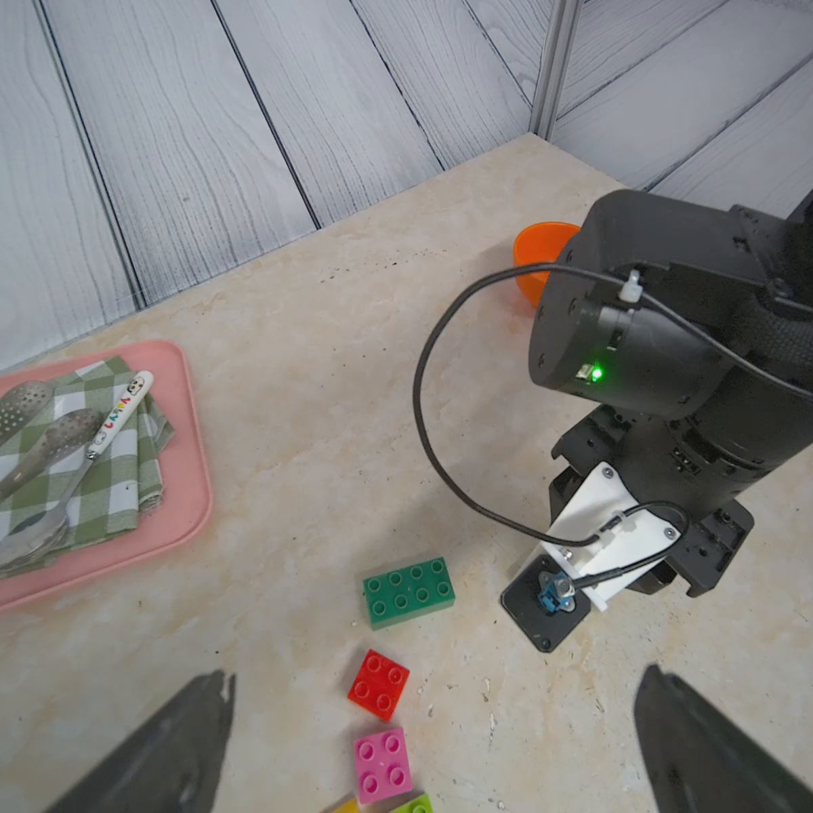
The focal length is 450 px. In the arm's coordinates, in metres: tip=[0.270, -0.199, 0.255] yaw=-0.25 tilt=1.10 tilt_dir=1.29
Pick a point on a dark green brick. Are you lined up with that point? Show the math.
Dark green brick: pixel (413, 591)
Spot straight below the gripper: (400, 754)
Error right in the picture ≈ 0.007 m
Error up in the picture ≈ 0.093 m
Picture right, in the arm's axes = (cos(yaw), sin(yaw)) = (cos(-0.25), sin(-0.25)) = (0.969, -0.247)
Picture up, in the arm's axes = (-sin(yaw), cos(yaw)) = (0.247, 0.969)
Move = error right × picture right + error up × picture up = 0.007 × (0.969, -0.247) + 0.093 × (0.247, 0.969) = (0.030, 0.088) m
Target = tip + move = (0.270, -0.199) + (0.030, 0.088) = (0.300, -0.111) m
Length of the move = √(0.030² + 0.088²) = 0.093 m
Lined up (within 0.02 m)? 0.093 ≥ 0.02, so no
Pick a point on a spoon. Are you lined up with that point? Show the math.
Spoon: pixel (34, 537)
Spot straight below the gripper: (400, 754)
Error right in the picture ≈ -0.266 m
Error up in the picture ≈ 0.121 m
Picture right, in the arm's axes = (cos(yaw), sin(yaw)) = (cos(-0.25), sin(-0.25)) = (0.969, -0.247)
Picture up, in the arm's axes = (-sin(yaw), cos(yaw)) = (0.247, 0.969)
Move = error right × picture right + error up × picture up = -0.266 × (0.969, -0.247) + 0.121 × (0.247, 0.969) = (-0.228, 0.183) m
Target = tip + move = (0.270, -0.199) + (-0.228, 0.183) = (0.042, -0.016) m
Length of the move = √((-0.228)² + 0.183²) = 0.292 m
Lined up (within 0.02 m)? 0.292 ≥ 0.02, so no
